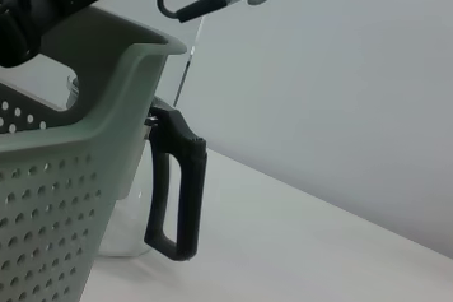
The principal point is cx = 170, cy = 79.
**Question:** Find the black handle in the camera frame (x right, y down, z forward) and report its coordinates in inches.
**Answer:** (0.0, 1.7, 22.0)

